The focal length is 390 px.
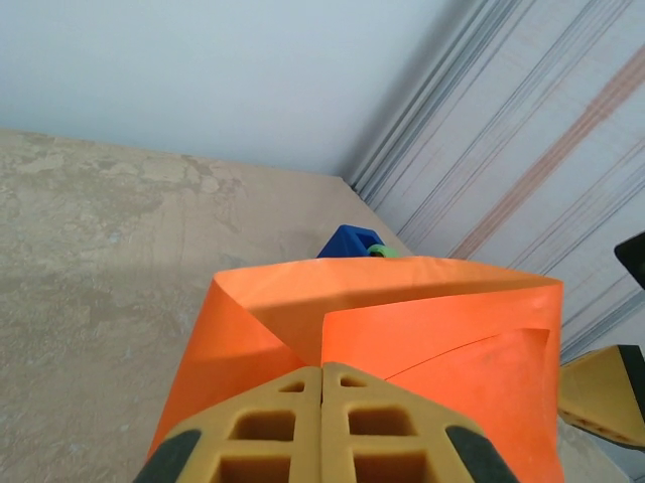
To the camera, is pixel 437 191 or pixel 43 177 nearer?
pixel 43 177

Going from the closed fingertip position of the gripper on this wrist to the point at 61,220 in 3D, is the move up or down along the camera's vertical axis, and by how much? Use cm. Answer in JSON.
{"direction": "up", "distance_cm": 4.9}

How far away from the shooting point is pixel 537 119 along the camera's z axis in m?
0.632

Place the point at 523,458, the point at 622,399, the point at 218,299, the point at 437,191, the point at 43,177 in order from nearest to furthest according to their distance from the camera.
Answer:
1. the point at 218,299
2. the point at 523,458
3. the point at 622,399
4. the point at 43,177
5. the point at 437,191

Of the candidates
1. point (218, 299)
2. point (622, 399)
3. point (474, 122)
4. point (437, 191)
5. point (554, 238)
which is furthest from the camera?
point (437, 191)

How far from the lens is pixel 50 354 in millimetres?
241

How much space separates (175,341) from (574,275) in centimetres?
59.5

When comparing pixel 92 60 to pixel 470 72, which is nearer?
pixel 92 60

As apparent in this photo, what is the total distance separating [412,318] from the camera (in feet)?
0.413

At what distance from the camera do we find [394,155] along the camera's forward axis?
0.795 m

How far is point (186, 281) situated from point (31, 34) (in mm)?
286

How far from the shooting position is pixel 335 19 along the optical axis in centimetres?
58.0

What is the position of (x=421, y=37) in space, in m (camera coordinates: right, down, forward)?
(0.191, -0.373, 0.721)

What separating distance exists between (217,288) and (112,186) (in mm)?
334

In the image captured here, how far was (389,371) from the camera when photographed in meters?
0.118

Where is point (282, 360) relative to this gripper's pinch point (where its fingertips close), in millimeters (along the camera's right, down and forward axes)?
(-10, -2, 10)

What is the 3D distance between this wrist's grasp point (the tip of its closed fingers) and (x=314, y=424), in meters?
0.029

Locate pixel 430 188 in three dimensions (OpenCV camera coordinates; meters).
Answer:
(0.215, -0.096, 0.751)

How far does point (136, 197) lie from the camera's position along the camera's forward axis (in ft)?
1.311

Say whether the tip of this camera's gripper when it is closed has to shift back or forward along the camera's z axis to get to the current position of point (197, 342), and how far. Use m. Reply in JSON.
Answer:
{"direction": "forward", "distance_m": 0.018}

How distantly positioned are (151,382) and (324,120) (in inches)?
22.68

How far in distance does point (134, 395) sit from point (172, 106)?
39.4cm

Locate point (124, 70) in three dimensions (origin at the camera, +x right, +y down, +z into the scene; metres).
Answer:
(-0.224, -0.194, 0.450)

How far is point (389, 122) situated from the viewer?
79.2 centimetres

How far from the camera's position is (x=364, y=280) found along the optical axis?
0.485 feet

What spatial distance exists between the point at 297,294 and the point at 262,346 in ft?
0.100

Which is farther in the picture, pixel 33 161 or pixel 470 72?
pixel 470 72
